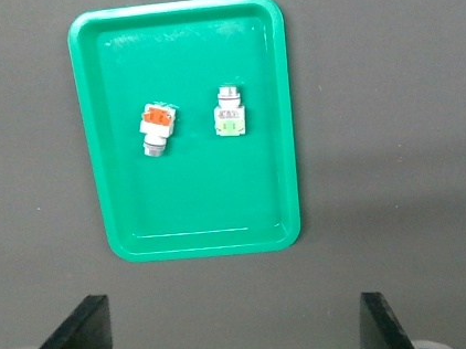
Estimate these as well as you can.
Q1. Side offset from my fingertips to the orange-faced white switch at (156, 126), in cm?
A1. For the orange-faced white switch at (156, 126): 12.8 centimetres left.

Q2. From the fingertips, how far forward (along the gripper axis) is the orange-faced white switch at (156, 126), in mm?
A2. About 389 millimetres along the axis.

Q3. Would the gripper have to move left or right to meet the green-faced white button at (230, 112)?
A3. Left, no doubt.

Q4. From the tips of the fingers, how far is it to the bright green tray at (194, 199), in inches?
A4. 17.3 inches, roughly.

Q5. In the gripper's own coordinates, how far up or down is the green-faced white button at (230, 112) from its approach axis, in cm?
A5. For the arm to point straight at the green-faced white button at (230, 112), its up/down shift in the gripper's own frame is 9.0 centimetres up.

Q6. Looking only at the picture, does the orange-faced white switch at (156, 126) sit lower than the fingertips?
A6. No.

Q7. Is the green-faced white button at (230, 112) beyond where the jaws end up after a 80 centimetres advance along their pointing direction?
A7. no

